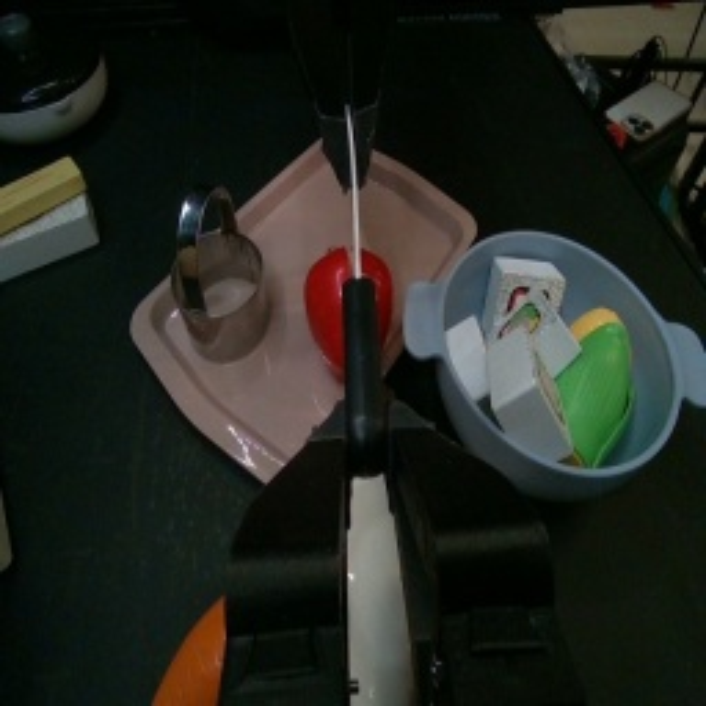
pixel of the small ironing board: not in the image
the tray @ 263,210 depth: 0.341 metres
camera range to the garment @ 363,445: garment not visible
